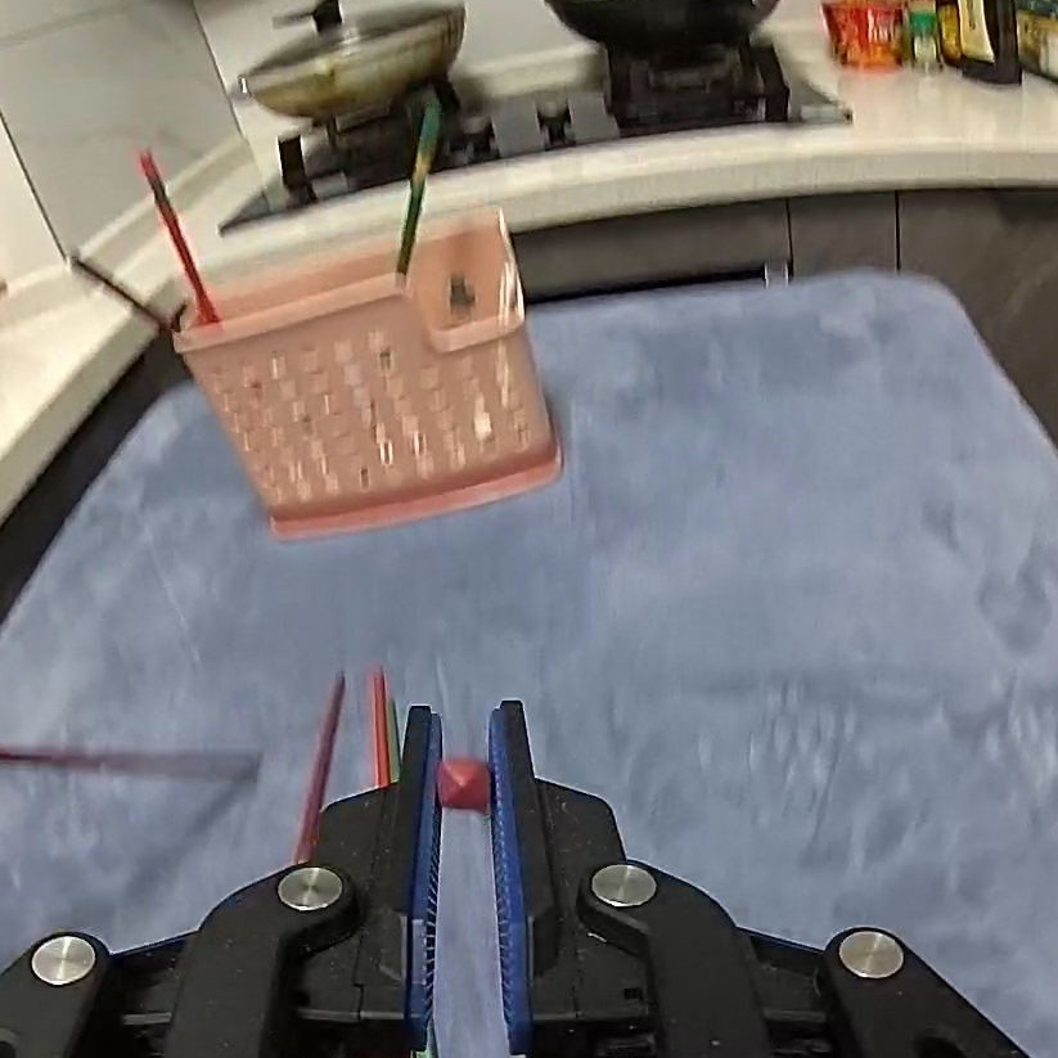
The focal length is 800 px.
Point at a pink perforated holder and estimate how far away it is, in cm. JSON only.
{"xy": [373, 394], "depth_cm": 42.4}
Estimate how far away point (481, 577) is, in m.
0.42
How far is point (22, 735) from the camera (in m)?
0.42
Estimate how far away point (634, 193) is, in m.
0.72
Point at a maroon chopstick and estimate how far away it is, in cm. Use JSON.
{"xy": [202, 771], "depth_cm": 37.2}
